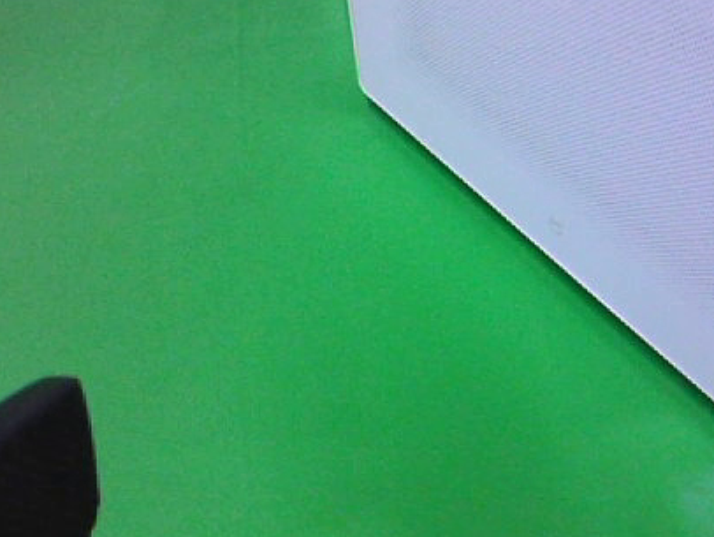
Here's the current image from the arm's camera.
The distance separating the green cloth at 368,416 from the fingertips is 293mm.
